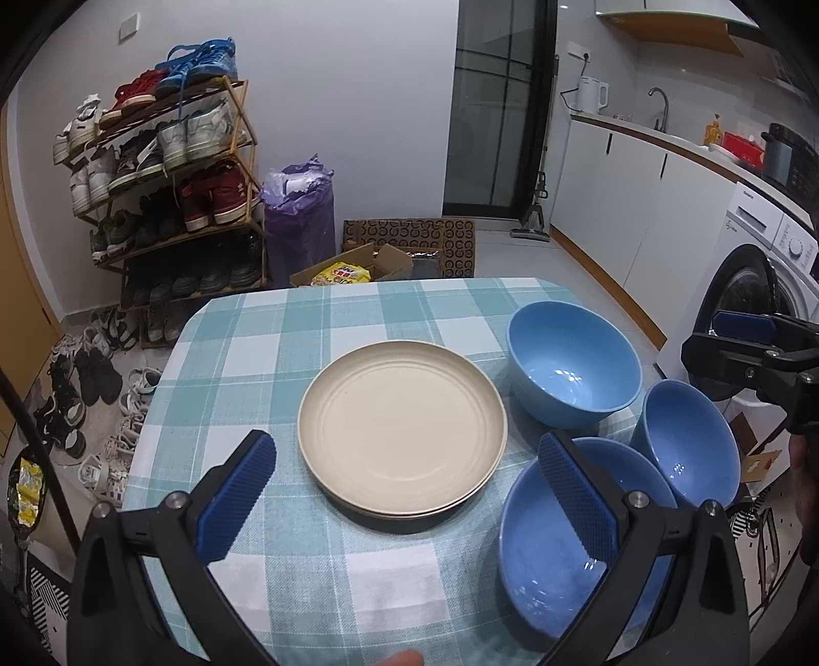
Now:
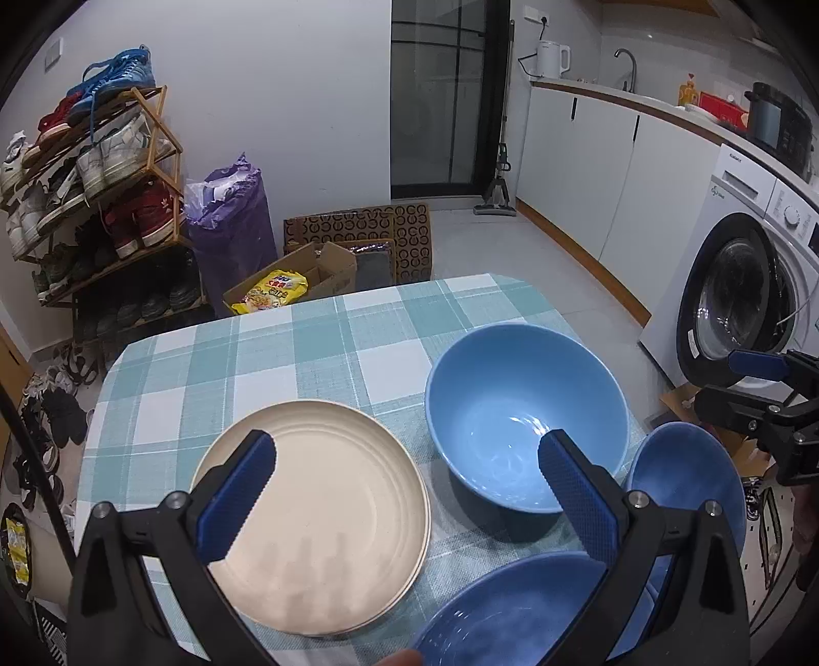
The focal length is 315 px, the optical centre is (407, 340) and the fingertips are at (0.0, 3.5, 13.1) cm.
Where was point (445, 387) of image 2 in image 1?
[514, 338]
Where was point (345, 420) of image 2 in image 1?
[435, 358]
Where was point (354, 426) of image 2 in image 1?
[445, 364]
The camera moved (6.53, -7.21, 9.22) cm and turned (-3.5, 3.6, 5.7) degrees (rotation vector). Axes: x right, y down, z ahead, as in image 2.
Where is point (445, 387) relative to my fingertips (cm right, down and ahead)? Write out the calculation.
Match in image 1: (514, 338)
Lens distortion: small
Without the rotation = (514, 338) rotated by (3.5, -3.6, -5.7) degrees = (491, 309)
Parallax in y = 309 - 387 = -78 px
Pixels from centre = 309 - 340 = -31 px
Depth = (focal length · move down - pixels from centre · move ahead) / parallax = (315 · (-7.21) - (-31) · 9.22) / (-78) = (-2271.15 - (-285.82)) / (-78) = -1985.33 / (-78) = 25.5 cm
Right of the camera = (x - centre x) · depth / focal length = (445 - 407) · 25.5 / 315 = 3.1 cm
Down from the camera = (y - centre y) · depth / focal length = (387 - 340) · 25.5 / 315 = 3.8 cm
Offset = (right, down, depth) - fingertips = (3.1, 3.8, 25.5) - (0.0, 3.5, 13.1) = (3.1, 0.3, 12.4) cm
Between the fingers? no
